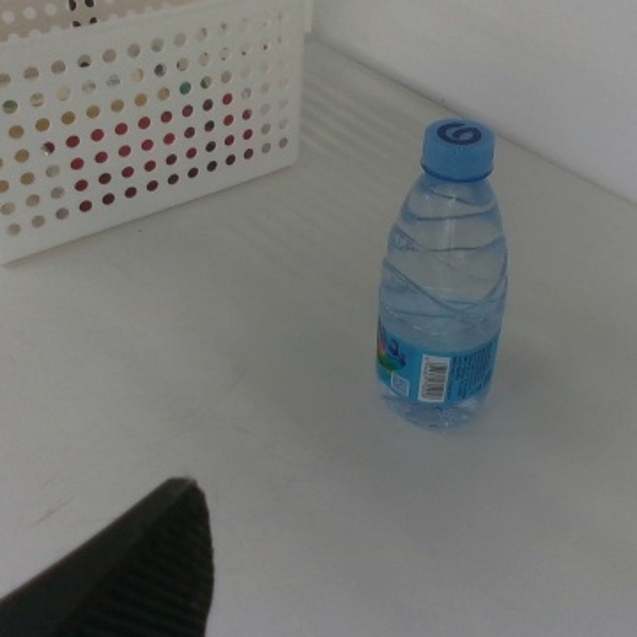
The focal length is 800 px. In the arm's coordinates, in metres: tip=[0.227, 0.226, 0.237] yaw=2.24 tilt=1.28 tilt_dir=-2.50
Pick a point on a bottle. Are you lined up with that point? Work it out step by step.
Bottle: pixel (443, 282)
Spot straight below the gripper: below the picture
Gap right in the picture ≈ 0.016 m
Gap up in the picture ≈ 0.230 m
Picture right, in the arm's axes = (cos(yaw), sin(yaw)) = (cos(2.24), sin(2.24)) = (-0.620, 0.784)
Picture up, in the arm's axes = (-sin(yaw), cos(yaw)) = (-0.784, -0.620)
Move = gap right × picture right + gap up × picture up = 0.016 × (-0.620, 0.784) + 0.230 × (-0.784, -0.620) = (-0.190, -0.130) m
Target = tip + move = (0.227, 0.226) + (-0.190, -0.130) = (0.037, 0.096) m
Distance to move = √((-0.190)² + (-0.130)²) = 0.230 m
Lined up (within 0.02 m)? 0.230 ≥ 0.02, so no
